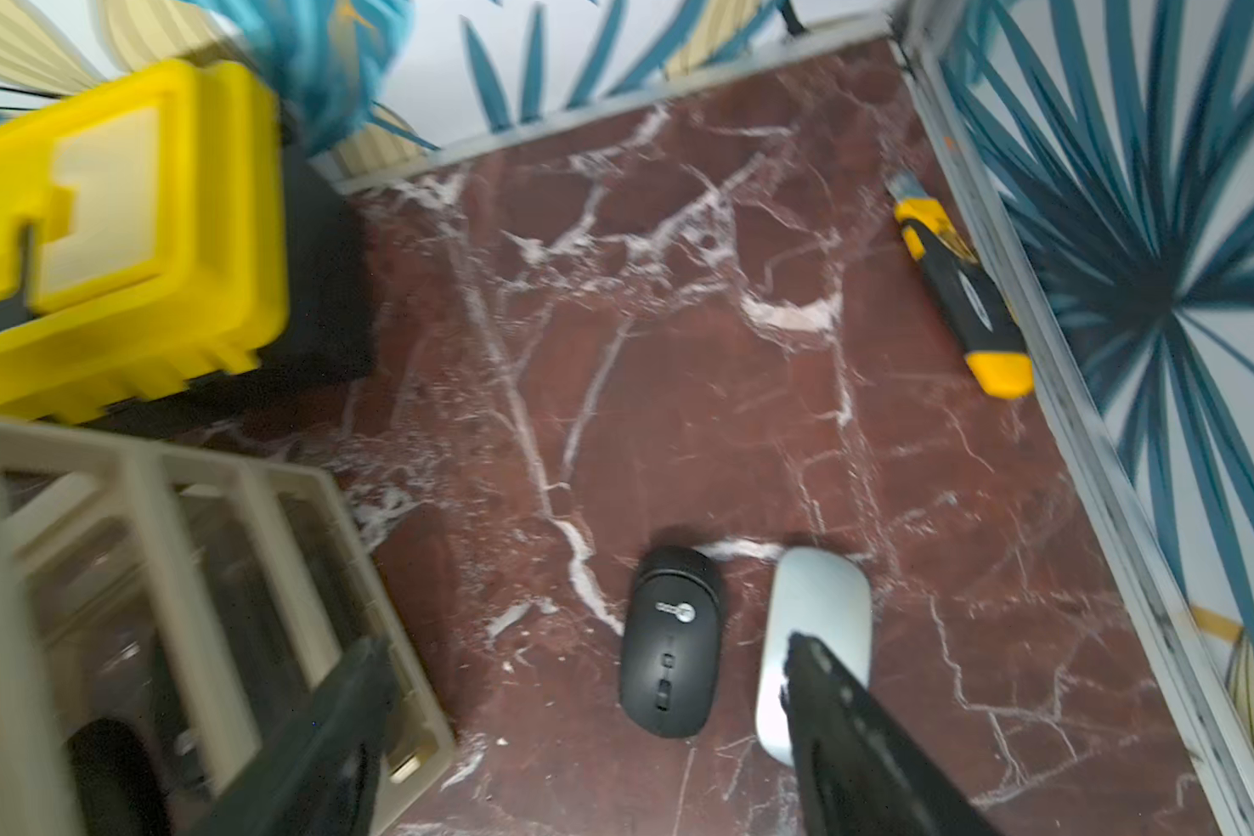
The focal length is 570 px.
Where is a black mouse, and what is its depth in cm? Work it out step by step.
Position in the image: (674, 618)
Edge pixels: (623, 637), (719, 646)
Size in the image = √((719 − 623)² + (646 − 637)²) = 96 px
Actual size ≈ 5.6 cm
Distance = focal length × actual size / size in the image = 570 × 5.6 / 96 = 33.2 cm
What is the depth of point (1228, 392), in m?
0.297
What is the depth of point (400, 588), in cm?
40.5
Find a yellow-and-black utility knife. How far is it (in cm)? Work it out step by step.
Position in the image: (957, 278)
Edge pixels: (902, 171), (1019, 396)
Size in the image = √((1019 − 902)² + (396 − 171)²) = 254 px
Actual size ≈ 16.1 cm
Distance = focal length × actual size / size in the image = 570 × 16.1 / 254 = 36.1 cm
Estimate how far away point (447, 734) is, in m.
0.371
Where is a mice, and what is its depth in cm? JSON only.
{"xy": [821, 586], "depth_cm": 33.9}
